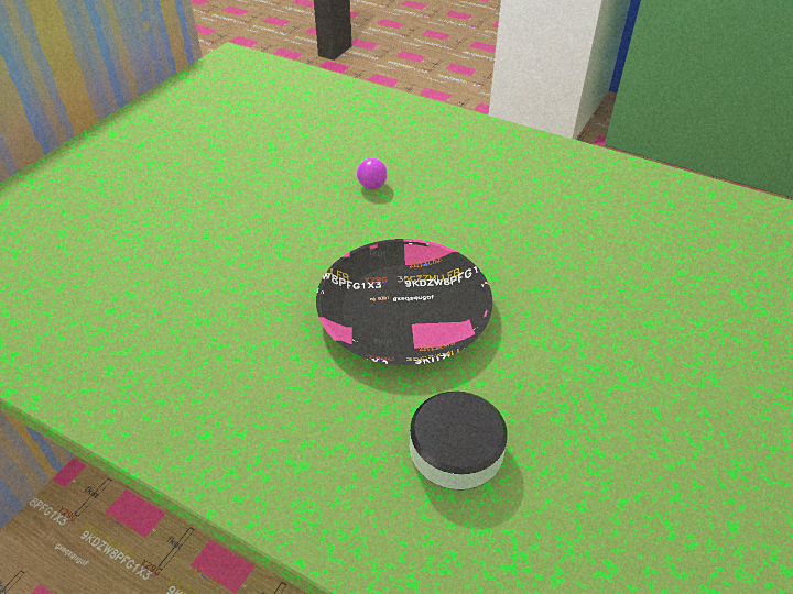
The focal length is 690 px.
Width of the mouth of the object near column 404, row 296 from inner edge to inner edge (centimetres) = 18 centimetres
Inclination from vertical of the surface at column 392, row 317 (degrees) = 90°
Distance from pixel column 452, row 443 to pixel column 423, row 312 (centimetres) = 19 centimetres
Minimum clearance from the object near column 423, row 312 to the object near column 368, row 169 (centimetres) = 11 centimetres
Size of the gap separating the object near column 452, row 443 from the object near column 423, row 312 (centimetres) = 4 centimetres
